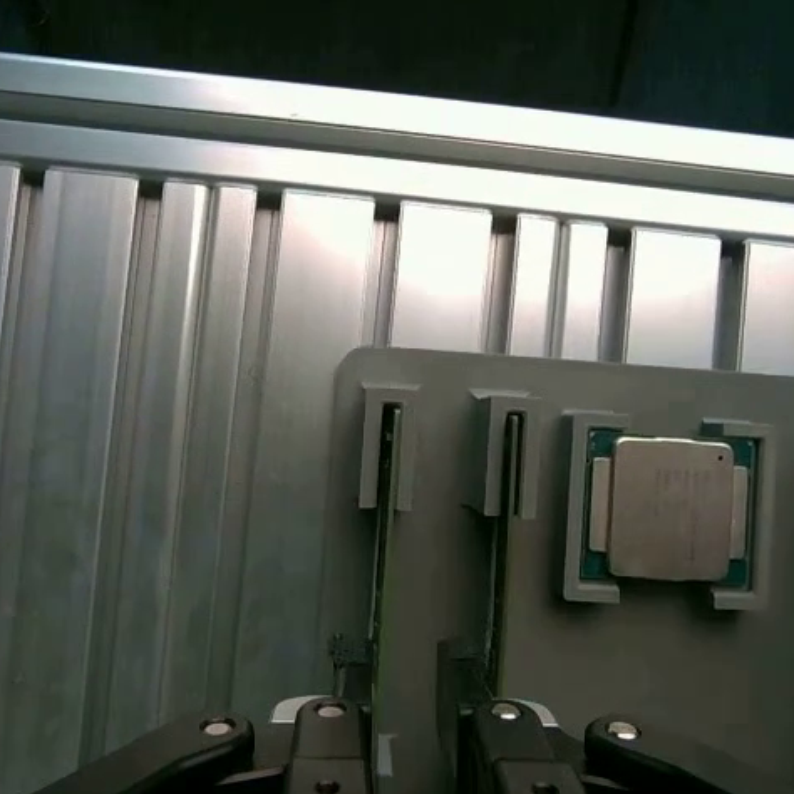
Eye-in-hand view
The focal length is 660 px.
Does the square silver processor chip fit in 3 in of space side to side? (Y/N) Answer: Y
